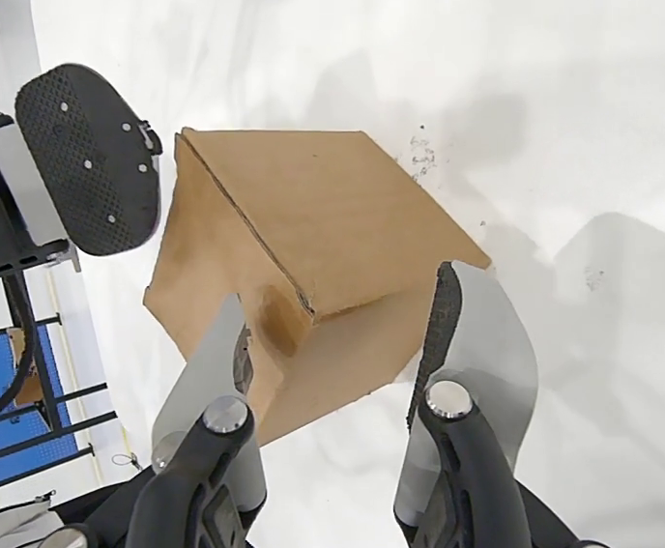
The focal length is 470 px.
### Nearer to camera: the carton at (324, 233), or pixel (382, 414)?
The carton at (324, 233).

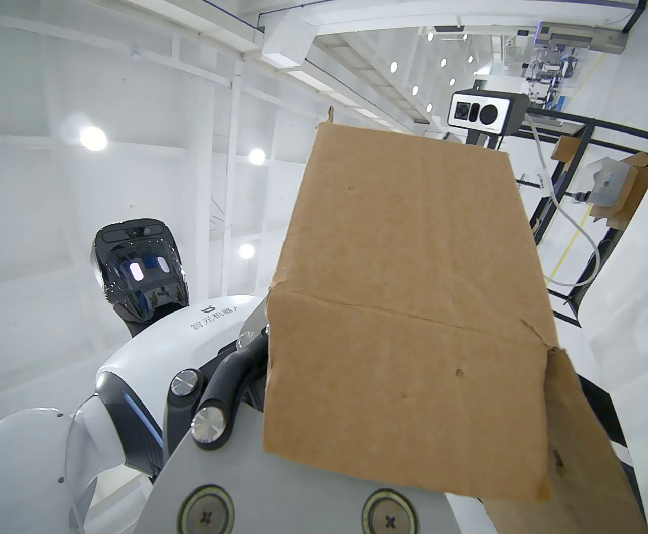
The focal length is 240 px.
### Nearer to camera: pixel (541, 32), or the carton at (404, 313)?
The carton at (404, 313).

